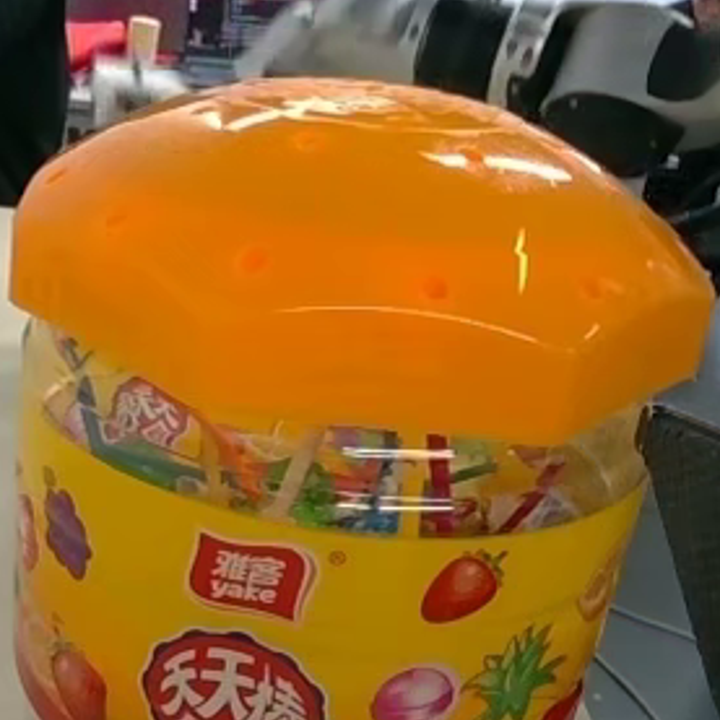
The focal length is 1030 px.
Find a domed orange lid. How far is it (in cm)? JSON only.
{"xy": [357, 230], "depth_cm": 15.7}
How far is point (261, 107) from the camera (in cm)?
18.9
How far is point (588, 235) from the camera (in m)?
0.162
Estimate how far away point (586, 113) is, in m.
0.432
